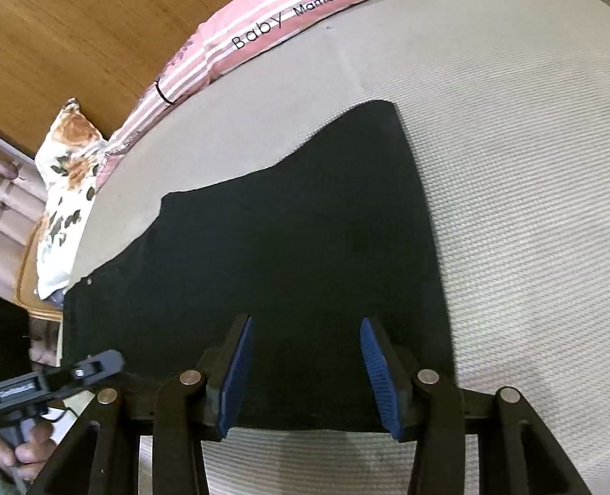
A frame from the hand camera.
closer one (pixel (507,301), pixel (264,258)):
pixel (507,301)
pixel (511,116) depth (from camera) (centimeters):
15.3
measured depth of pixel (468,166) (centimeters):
16.0
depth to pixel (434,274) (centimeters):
14.4
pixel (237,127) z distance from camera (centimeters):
32.6
